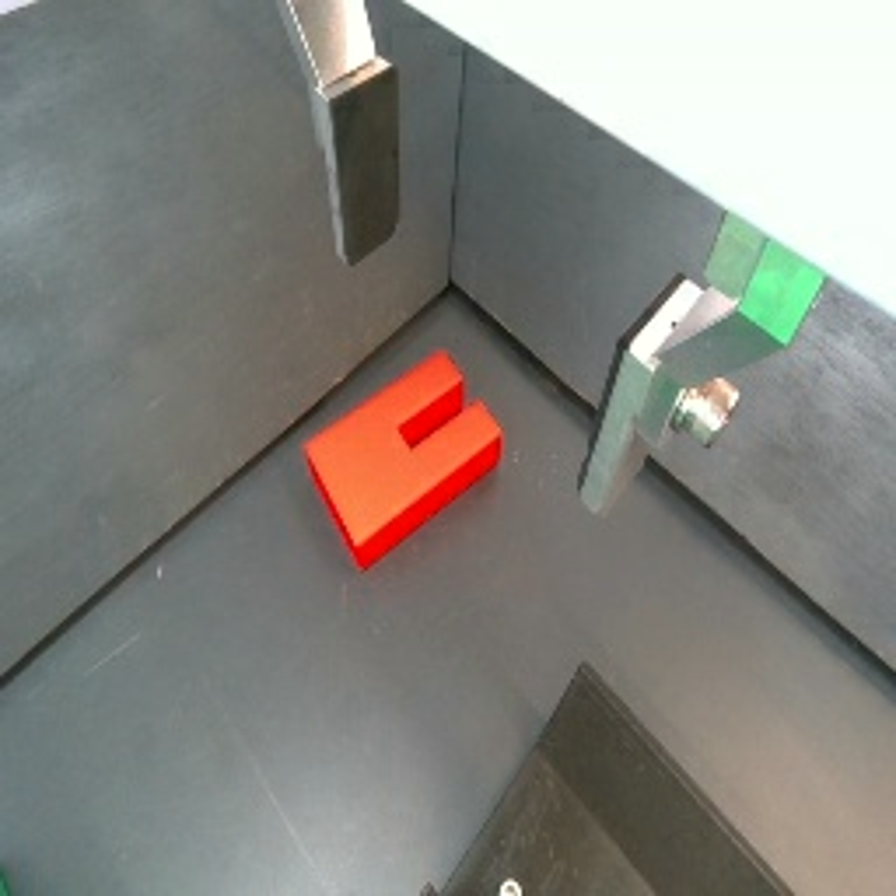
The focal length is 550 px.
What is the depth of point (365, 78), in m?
0.146
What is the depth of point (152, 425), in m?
0.308
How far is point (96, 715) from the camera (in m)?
0.277
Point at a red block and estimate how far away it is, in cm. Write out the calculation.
Position in the image: (390, 463)
Edge pixels: (329, 510), (476, 403)
Apparent span = √((476 - 329)² + (510 - 403)²) = 182 px
Real span ≈ 10.0 cm
Distance = focal length · real span / apparent span = 550 · 10.0 / 182 = 30.2 cm
